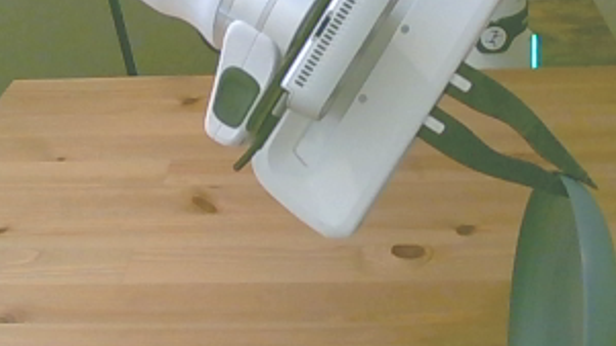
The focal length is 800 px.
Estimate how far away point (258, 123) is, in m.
0.446
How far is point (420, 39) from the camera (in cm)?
44.2
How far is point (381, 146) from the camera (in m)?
0.446
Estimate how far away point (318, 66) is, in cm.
44.7
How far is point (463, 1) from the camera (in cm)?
43.8
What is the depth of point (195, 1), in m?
0.443
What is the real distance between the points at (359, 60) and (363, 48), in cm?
0.7
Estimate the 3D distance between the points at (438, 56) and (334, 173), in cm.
8.8
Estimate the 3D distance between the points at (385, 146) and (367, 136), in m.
0.012
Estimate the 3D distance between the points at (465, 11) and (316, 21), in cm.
8.2
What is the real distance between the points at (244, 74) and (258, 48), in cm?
1.8
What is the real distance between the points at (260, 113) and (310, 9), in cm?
6.4
